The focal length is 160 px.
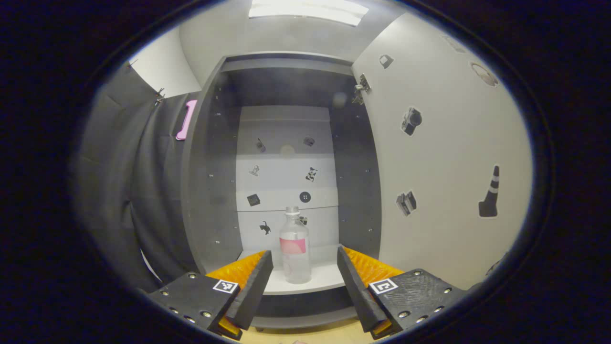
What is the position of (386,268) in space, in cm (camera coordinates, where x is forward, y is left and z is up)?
(8.9, -6.7, -8.8)

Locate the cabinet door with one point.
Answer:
[444,157]

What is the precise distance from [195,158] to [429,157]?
39.7cm

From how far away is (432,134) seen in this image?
0.517 feet

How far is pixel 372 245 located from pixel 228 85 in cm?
67.1

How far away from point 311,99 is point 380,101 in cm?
36.0

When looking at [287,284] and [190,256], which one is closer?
[287,284]

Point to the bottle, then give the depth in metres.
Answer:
(295, 251), 0.279 metres

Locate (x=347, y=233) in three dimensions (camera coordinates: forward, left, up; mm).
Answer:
(483, -153, -237)

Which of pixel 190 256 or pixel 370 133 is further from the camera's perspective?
pixel 190 256

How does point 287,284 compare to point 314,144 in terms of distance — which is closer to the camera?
point 287,284

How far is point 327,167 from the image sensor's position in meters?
0.60

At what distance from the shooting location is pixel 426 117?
16.1 centimetres

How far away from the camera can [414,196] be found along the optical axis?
201 millimetres

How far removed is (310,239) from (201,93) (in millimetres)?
631

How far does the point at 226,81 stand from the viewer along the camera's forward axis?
1.091 ft

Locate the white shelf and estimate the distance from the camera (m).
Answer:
[330, 279], 0.291 m

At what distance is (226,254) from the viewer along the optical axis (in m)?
0.32

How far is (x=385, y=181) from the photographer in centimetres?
27.5

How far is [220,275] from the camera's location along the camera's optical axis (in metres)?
0.08
